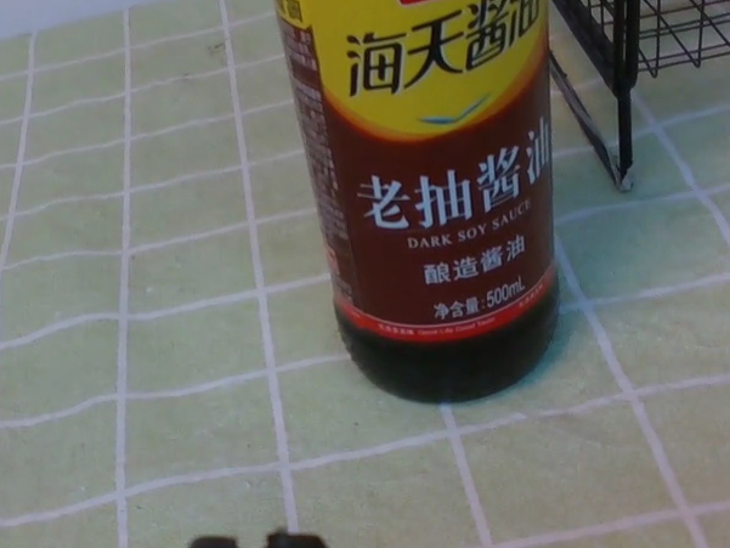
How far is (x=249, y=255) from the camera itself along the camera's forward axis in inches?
15.22

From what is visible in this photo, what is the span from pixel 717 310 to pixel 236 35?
266 millimetres

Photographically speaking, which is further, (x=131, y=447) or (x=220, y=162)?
(x=220, y=162)

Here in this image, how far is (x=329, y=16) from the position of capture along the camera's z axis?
244 mm

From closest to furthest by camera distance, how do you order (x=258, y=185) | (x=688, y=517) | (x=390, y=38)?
1. (x=390, y=38)
2. (x=688, y=517)
3. (x=258, y=185)

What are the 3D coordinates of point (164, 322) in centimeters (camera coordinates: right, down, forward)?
(-6.7, 1.6, 36.4)

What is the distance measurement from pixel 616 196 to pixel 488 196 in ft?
0.388

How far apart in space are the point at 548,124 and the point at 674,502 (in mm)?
101

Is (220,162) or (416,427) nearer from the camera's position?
(416,427)

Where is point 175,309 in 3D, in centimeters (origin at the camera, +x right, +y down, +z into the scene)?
(-6.4, 1.2, 36.9)

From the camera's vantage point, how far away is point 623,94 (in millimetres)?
353

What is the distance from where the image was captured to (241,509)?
0.300m

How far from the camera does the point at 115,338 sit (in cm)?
36.1

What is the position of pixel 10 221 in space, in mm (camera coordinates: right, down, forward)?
(-139, -21, 422)

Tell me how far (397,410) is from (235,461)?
0.050 m

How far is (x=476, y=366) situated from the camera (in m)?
0.312

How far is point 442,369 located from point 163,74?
244 mm

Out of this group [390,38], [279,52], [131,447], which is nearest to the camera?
[390,38]

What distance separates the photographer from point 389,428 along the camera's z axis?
0.317 meters

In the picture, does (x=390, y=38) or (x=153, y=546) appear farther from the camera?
(x=153, y=546)

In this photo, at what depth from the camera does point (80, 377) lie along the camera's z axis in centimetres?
34.8

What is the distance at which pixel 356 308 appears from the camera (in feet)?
1.020

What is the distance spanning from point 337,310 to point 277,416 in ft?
0.119
